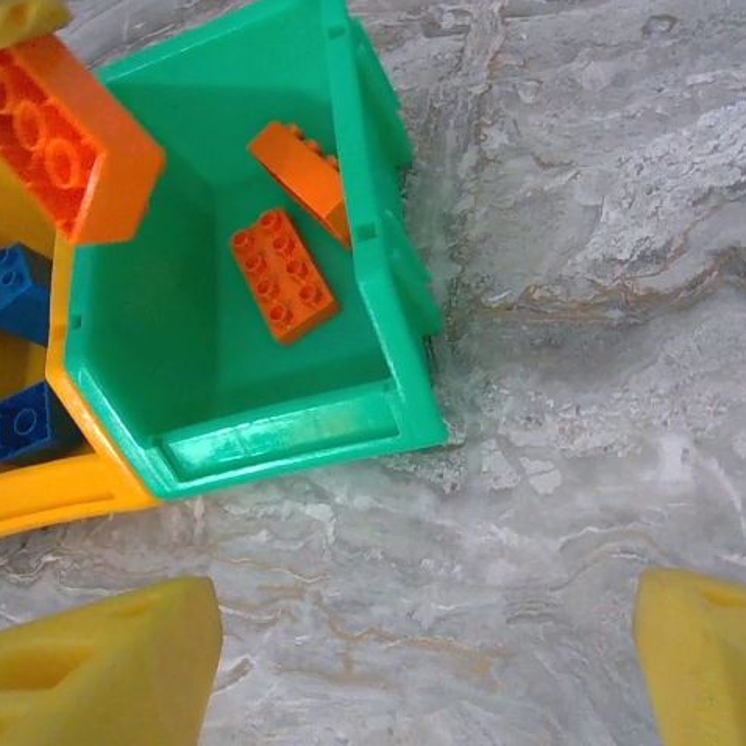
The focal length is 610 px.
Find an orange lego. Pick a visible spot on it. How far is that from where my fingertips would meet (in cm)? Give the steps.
Where the fingertips would meet: pixel (427, 602), depth ≈ 9.3 cm
Orange lego: pixel (291, 292), depth ≈ 27.4 cm
Ahead = object depth − fingertip depth = 27.4 − 9.3 = 18.1 cm
Right of the fingertips ≈ -5.9 cm
Down from the fingertips ≈ -7.1 cm
Total distance = √(ahead² + right² + down²) = √(18.1² + (-5.9)² + (-7.1)²) = 20.3 cm
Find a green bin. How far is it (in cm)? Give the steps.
Pixel: (208, 403)
Opposite edges: (191, 31), (282, 471)
Size in pixels = √((282 − 191)² + (471 − 31)²) = 449 px
Real size ≈ 18.3 cm
Distance from the camera = focal length × real size / size in pixels = 610 × 18.3 / 449 = 24.9 cm
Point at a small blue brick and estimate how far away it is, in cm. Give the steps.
Pixel: (10, 284)
Opposite edges: (8, 331), (12, 246)
Size in pixels = √((12 − 8)² + (331 − 246)²) = 85 px
Real size ≈ 4.2 cm
Distance from the camera = focal length × real size / size in pixels = 610 × 4.2 / 85 = 30.1 cm
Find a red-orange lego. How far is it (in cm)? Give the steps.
Pixel: (91, 164)
Opposite edges: (17, 174), (112, 95)
Size in pixels = √((112 − 17)² + (174 − 95)²) = 124 px
Real size ≈ 3.4 cm
Distance from the camera = focal length × real size / size in pixels = 610 × 3.4 / 124 = 16.7 cm
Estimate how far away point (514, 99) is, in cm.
28.4
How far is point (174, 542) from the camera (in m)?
0.269
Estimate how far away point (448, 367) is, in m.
0.253
